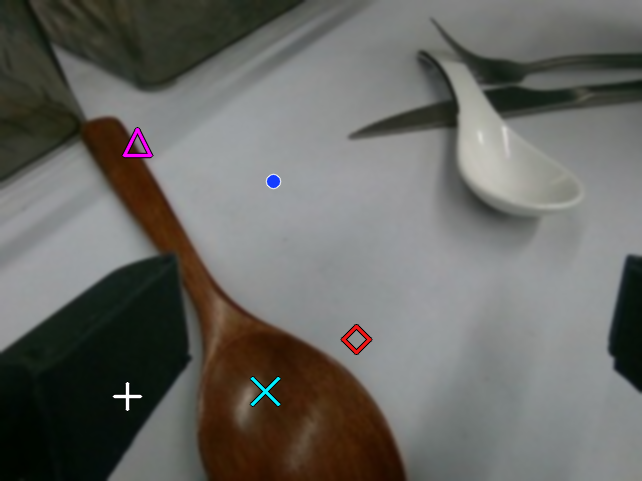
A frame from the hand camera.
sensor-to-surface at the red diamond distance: 13.6 centimetres
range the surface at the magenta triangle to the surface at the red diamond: 12.4 centimetres
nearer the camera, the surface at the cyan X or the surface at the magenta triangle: the surface at the cyan X
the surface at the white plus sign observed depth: 7.0 centimetres
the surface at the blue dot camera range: 17.6 centimetres
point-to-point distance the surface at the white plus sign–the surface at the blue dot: 11.7 centimetres
